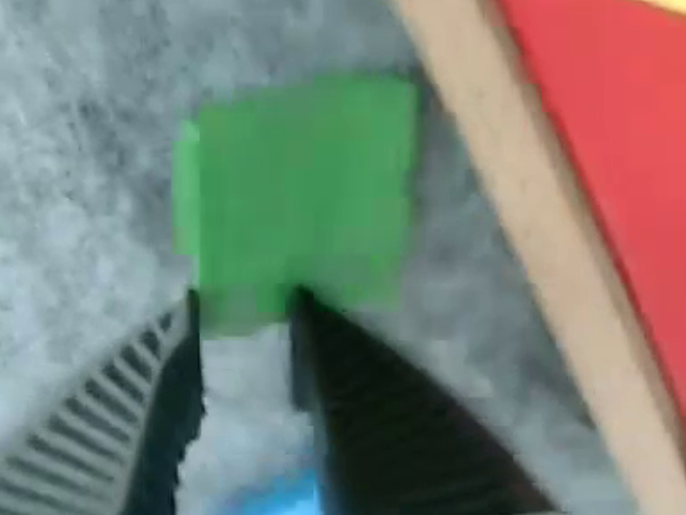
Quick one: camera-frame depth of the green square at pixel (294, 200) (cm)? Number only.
11.1

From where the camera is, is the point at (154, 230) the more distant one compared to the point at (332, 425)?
Yes.

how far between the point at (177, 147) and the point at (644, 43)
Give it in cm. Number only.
6.3

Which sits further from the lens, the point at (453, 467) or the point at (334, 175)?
point at (334, 175)

